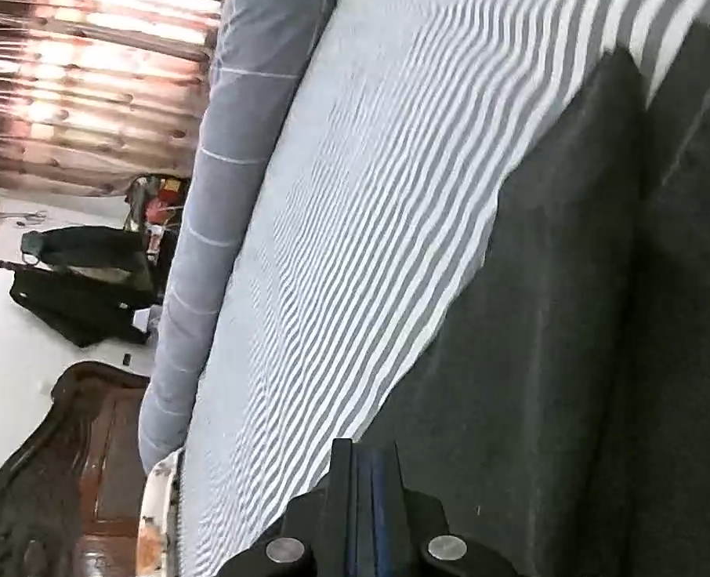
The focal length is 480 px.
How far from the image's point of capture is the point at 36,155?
3044mm

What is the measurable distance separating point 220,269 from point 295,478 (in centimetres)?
78.0

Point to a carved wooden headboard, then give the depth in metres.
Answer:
(48, 503), 1.445 metres

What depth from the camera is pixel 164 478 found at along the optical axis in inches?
48.11

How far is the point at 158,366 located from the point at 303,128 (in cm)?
85.2

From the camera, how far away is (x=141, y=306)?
8.062 feet

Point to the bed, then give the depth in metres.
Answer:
[440,33], 0.321 metres

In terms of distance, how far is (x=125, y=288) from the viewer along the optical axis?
2454 mm

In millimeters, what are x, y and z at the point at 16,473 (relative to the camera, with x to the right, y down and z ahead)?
(-1370, 713, 1476)

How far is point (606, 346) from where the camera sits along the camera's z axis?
12.7 centimetres

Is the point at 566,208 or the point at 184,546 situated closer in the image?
the point at 566,208

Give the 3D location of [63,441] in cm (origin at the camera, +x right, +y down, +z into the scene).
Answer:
(-125.5, 63.2, 171.2)

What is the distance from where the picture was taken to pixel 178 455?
1299 millimetres

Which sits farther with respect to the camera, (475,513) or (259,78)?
(259,78)

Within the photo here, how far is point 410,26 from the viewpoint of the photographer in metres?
0.390

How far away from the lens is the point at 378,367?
282 mm

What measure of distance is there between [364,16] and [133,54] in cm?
306.4

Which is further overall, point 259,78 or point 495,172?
point 259,78

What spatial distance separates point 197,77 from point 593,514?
3.534 m
